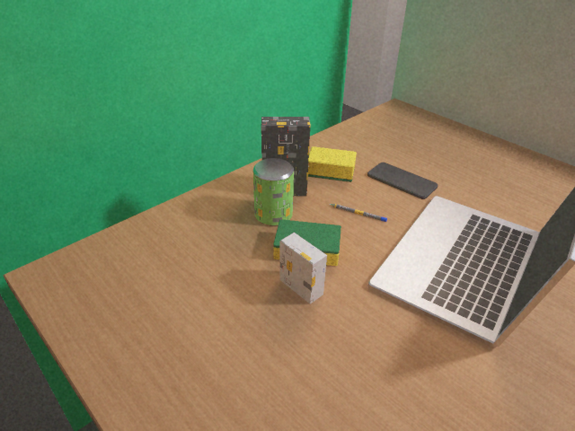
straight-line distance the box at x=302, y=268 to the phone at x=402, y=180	0.403 m
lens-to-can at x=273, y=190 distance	0.820 m
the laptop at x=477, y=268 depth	0.774 m
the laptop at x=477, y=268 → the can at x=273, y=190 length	0.372 m
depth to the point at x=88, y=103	0.944 m
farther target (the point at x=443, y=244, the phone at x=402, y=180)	the phone at x=402, y=180
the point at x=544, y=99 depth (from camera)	1.054 m
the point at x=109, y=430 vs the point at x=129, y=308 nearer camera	the point at x=109, y=430
